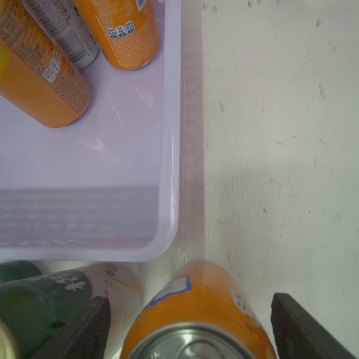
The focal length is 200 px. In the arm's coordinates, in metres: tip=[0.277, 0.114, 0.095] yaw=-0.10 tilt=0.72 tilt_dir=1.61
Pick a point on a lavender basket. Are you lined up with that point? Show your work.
Lavender basket: pixel (30, 155)
Going straight down, the gripper lands at: (179, 302)
Offset right in the image: about -0.174 m
Offset up in the image: about 0.108 m
Image right, in the arm's axes = (cos(yaw), sin(yaw)) = (cos(-0.10), sin(-0.10)) = (0.995, -0.100)
Image up, in the arm's axes = (-sin(yaw), cos(yaw)) = (0.100, 0.995)
Move = offset right * image right + offset up * image up = -0.174 * (0.995, -0.100) + 0.108 * (0.100, 0.995) = (-0.162, 0.125) m
Target = tip + move = (0.277, 0.114) + (-0.162, 0.125) = (0.115, 0.239) m
Length of the move = sqrt((-0.162)^2 + 0.125^2) = 0.205 m
Lined up (within 0.02 m)? 0.205 >= 0.02, so no
